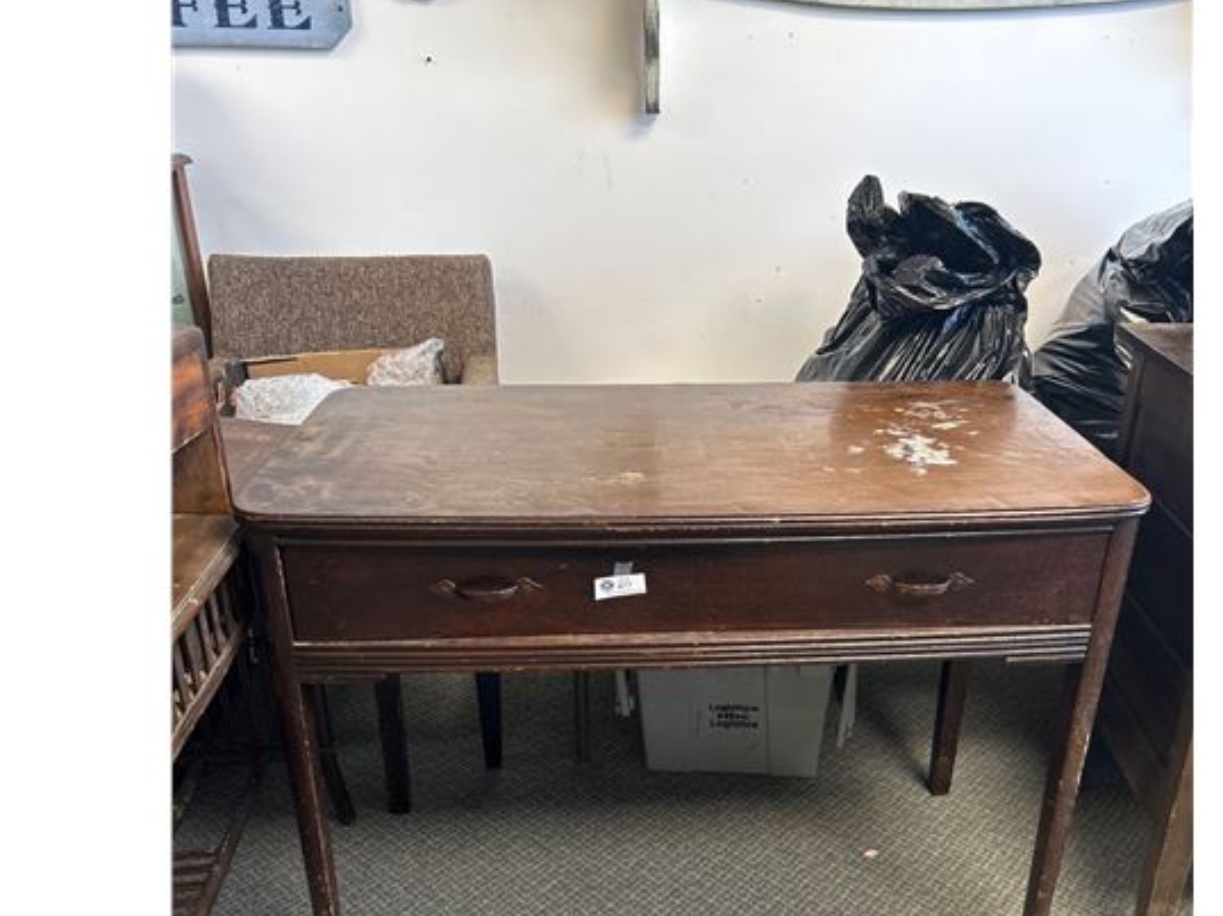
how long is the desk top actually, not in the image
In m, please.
1.06 m
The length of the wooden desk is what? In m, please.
0.99 m
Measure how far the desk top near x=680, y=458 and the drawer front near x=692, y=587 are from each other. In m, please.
0.19 m
